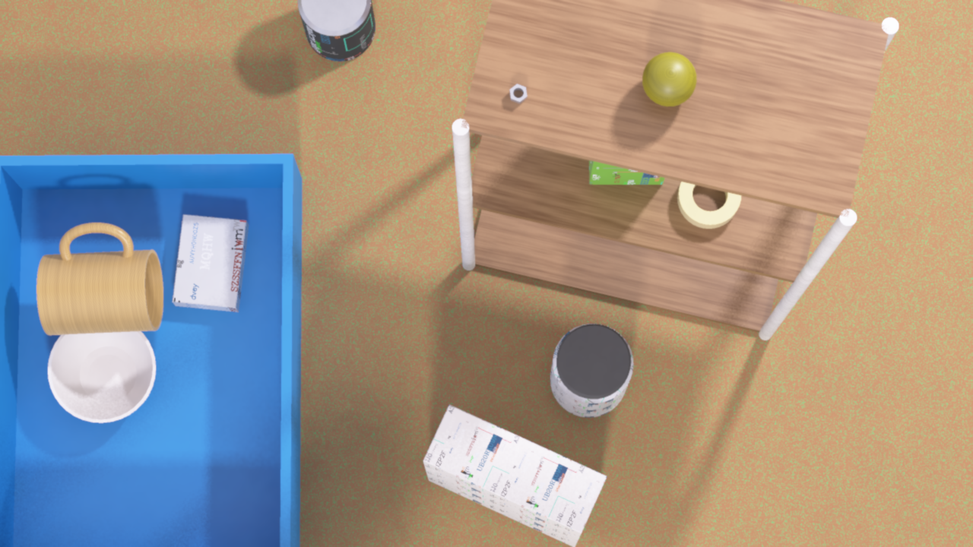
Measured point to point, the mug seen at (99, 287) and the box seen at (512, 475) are 0.45 meters apart.
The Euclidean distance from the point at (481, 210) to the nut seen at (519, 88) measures 0.62 meters.
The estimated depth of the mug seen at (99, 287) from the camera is 2.48 meters.
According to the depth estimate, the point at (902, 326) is 2.60 meters from the camera.
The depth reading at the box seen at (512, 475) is 2.37 meters.
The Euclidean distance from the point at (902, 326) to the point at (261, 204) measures 0.67 meters.
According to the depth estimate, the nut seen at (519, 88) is 2.00 meters from the camera.
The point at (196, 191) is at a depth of 2.62 meters.
